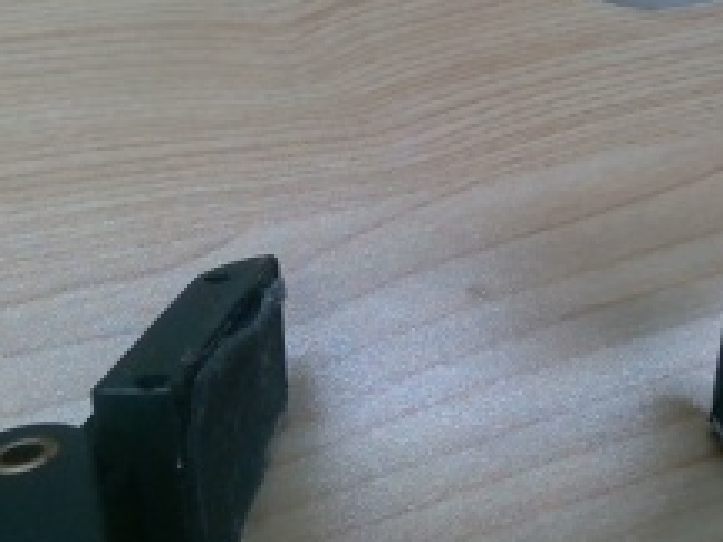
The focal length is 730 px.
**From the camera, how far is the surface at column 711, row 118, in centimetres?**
approx. 13.2 centimeters

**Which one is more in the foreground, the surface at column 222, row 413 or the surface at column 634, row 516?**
the surface at column 222, row 413

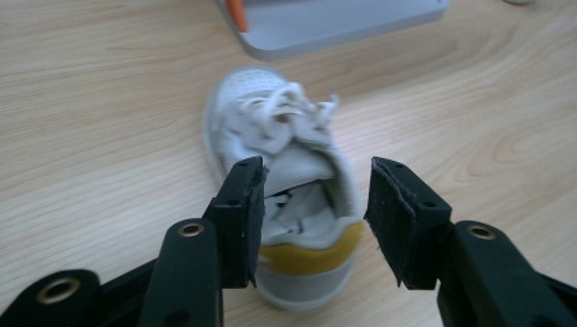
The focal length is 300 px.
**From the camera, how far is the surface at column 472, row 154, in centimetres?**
approx. 23.6 centimeters

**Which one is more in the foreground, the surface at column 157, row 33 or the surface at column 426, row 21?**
the surface at column 157, row 33

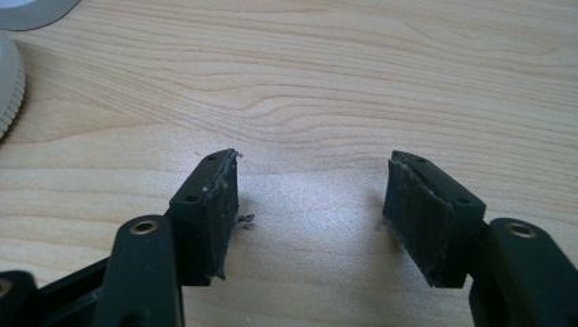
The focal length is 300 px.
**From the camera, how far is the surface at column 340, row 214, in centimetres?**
approx. 10.6 centimeters

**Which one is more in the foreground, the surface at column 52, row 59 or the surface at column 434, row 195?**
the surface at column 434, row 195

